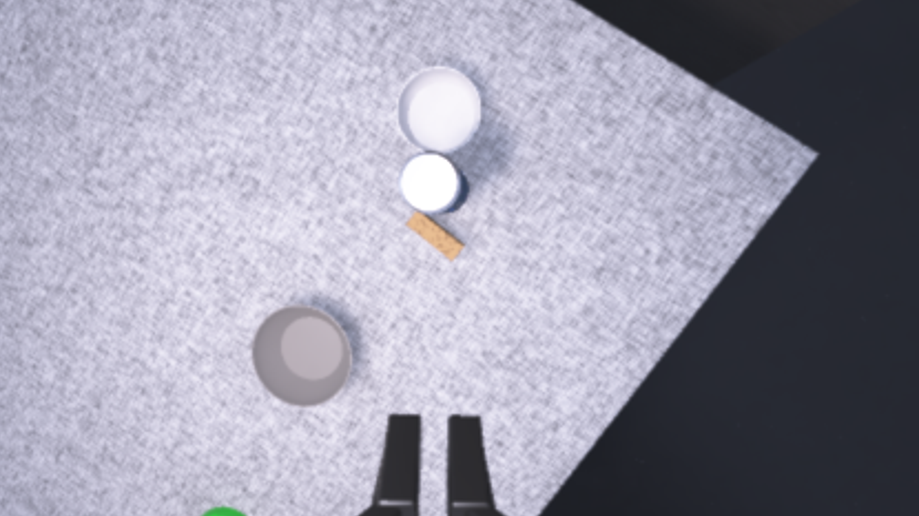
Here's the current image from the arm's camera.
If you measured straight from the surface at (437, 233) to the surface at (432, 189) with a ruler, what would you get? approx. 113 mm
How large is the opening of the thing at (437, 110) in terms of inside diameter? approx. 86 mm
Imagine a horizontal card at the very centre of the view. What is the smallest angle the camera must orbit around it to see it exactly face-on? approx. 7 deg
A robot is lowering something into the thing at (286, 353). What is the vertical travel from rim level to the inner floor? approx. 30 mm
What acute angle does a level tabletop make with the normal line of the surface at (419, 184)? approx. 90 deg
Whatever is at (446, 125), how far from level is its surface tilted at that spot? approx. 0 deg
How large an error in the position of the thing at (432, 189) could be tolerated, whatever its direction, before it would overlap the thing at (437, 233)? approx. 8 mm
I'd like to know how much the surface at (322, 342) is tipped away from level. approx. 0 deg
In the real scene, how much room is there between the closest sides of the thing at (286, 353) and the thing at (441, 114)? approx. 203 mm
